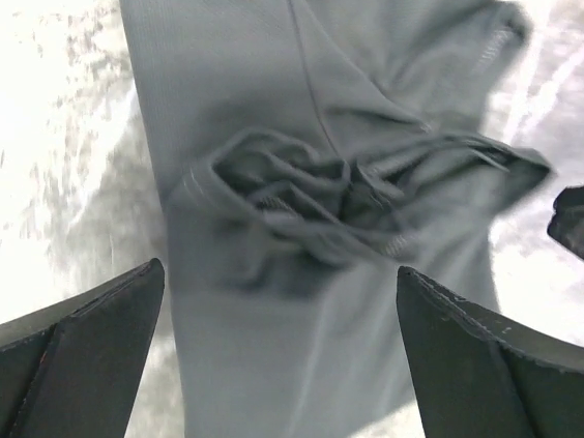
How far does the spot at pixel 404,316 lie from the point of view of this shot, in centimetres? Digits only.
13.7
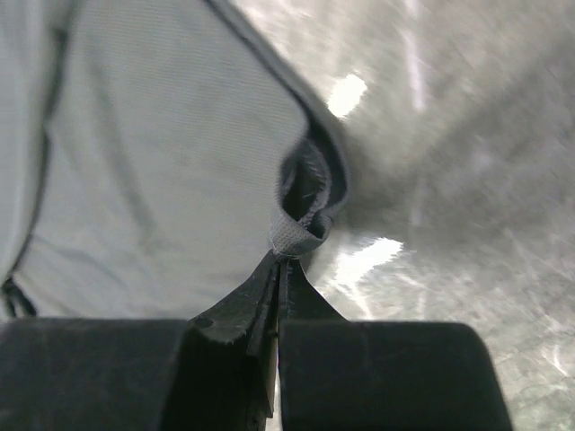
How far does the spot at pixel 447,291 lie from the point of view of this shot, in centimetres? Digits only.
14.2
